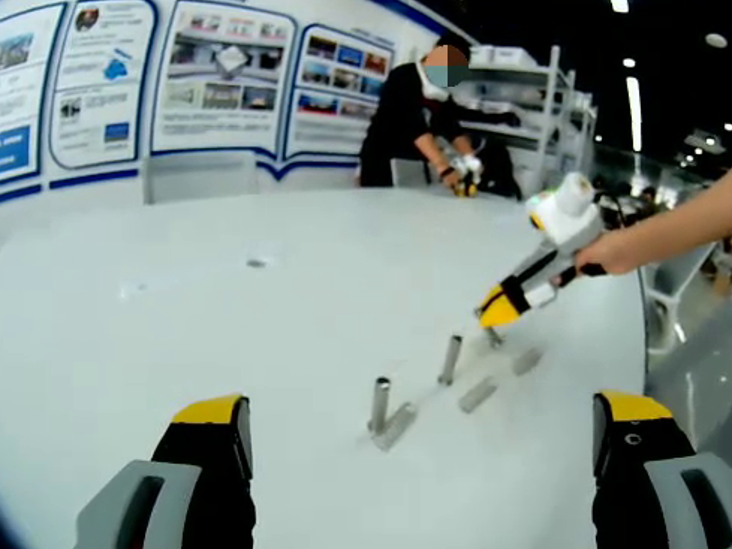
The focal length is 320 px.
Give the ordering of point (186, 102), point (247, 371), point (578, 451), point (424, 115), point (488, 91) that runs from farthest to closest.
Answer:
point (488, 91), point (186, 102), point (424, 115), point (247, 371), point (578, 451)

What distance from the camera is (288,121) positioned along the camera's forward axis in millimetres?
2126

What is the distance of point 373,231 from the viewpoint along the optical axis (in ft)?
2.593

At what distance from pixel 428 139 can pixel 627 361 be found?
132.2cm

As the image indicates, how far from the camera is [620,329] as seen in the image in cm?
41.4

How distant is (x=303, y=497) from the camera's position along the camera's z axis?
0.187m

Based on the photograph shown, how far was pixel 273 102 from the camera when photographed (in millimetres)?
1975

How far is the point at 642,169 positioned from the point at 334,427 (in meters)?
5.602

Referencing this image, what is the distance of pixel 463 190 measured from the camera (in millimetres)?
1498

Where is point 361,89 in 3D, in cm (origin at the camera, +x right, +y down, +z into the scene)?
(-8.8, -157.0, 238.1)

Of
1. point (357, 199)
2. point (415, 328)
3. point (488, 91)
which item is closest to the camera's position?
point (415, 328)

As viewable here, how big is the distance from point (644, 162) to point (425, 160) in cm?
449.2

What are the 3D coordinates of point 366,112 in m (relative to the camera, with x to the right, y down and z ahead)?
(-0.038, -1.401, 2.520)

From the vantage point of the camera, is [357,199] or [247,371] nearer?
[247,371]

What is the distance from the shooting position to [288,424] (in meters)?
0.251

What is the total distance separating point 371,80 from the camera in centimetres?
239.9

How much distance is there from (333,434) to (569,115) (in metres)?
3.318

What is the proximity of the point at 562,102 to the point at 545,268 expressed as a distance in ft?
10.092

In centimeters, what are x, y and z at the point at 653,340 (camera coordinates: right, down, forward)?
(106.0, 28.4, 81.2)

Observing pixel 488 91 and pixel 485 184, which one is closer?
pixel 485 184

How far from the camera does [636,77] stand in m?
2.474

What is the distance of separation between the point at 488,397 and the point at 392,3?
3122 millimetres

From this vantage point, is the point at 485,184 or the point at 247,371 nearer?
the point at 247,371
